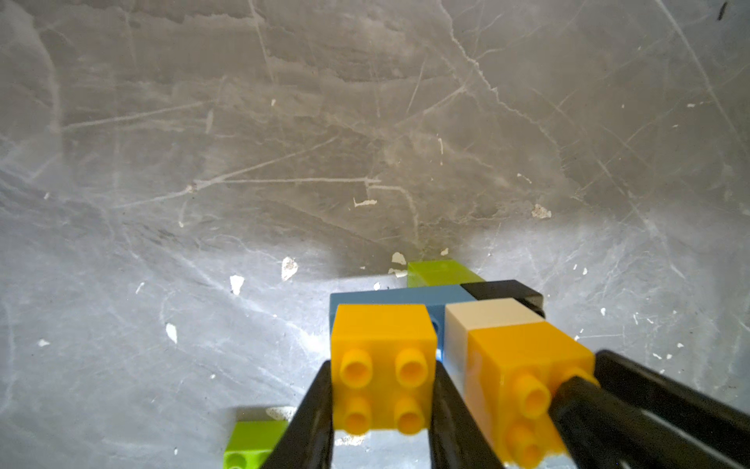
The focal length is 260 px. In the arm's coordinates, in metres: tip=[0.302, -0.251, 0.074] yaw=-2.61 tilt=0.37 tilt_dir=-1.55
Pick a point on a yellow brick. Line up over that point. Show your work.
Yellow brick: pixel (384, 339)
Spot straight below the gripper: (377, 375)
Offset right in the image ≈ 0.000 m
Offset up in the image ≈ 0.021 m
Image right, in the arm's axes = (cos(yaw), sin(yaw)) = (cos(-2.61), sin(-2.61)) = (-0.862, -0.507)
Image up, in the arm's axes = (-sin(yaw), cos(yaw)) = (0.507, -0.862)
Move = offset right × image right + offset up × image up = 0.000 × (-0.862, -0.507) + 0.021 × (0.507, -0.862) = (0.011, -0.018) m
Target = tip + move = (0.302, -0.251) + (0.011, -0.018) = (0.313, -0.269) m
Length of the move = √(0.011² + (-0.018)²) = 0.021 m
Lined up already (within 0.02 m)? 0.021 ≥ 0.02, so no
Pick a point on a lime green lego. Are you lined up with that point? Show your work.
Lime green lego: pixel (254, 440)
Spot straight below the gripper: (377, 375)
Offset right in the image ≈ -0.062 m
Offset up in the image ≈ -0.072 m
Image right, in the arm's axes = (cos(yaw), sin(yaw)) = (cos(-2.61), sin(-2.61)) = (-0.862, -0.507)
Image up, in the arm's axes = (-sin(yaw), cos(yaw)) = (0.507, -0.862)
Move = offset right × image right + offset up × image up = -0.062 × (-0.862, -0.507) + (-0.072) × (0.507, -0.862) = (0.017, 0.093) m
Target = tip + move = (0.302, -0.251) + (0.017, 0.093) = (0.319, -0.158) m
Length of the move = √(0.017² + 0.093²) = 0.095 m
Lined up (within 0.02 m)? 0.095 ≥ 0.02, so no
